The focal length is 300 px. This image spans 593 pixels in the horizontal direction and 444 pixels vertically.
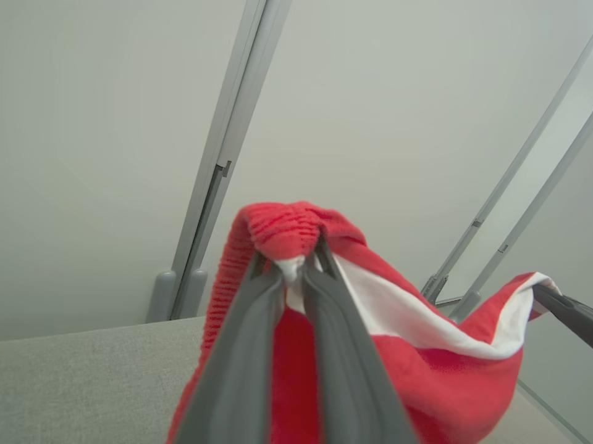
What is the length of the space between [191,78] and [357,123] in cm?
36.7

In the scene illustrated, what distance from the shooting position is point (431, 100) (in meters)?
0.747

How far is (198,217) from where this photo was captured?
0.616m

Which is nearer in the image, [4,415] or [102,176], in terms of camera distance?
[4,415]

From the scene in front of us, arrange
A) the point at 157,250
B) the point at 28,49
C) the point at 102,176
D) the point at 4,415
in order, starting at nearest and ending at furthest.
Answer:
1. the point at 4,415
2. the point at 28,49
3. the point at 102,176
4. the point at 157,250

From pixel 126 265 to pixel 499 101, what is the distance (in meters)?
1.078

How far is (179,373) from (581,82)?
1477mm

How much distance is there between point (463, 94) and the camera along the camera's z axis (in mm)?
789

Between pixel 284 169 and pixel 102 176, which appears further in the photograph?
pixel 284 169

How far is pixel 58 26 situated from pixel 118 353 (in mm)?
413

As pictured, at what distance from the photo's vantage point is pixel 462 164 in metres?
0.951

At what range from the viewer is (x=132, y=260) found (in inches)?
23.32

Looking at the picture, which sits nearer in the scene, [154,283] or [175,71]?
[175,71]

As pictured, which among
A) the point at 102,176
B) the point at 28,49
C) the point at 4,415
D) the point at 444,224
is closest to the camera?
the point at 4,415

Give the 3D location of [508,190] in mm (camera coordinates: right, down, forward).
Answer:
(825, -124, 1148)

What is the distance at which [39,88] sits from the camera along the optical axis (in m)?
0.394

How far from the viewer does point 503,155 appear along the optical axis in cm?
104.3

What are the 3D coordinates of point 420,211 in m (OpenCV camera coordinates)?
(0.405, -0.035, 0.977)

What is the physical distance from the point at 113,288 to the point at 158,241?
0.131m

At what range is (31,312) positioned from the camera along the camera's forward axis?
54.9cm

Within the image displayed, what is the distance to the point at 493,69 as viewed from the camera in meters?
0.795

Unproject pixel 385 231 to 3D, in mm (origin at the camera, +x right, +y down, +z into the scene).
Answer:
(277, 28, 942)

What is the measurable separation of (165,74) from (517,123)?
108.8 centimetres
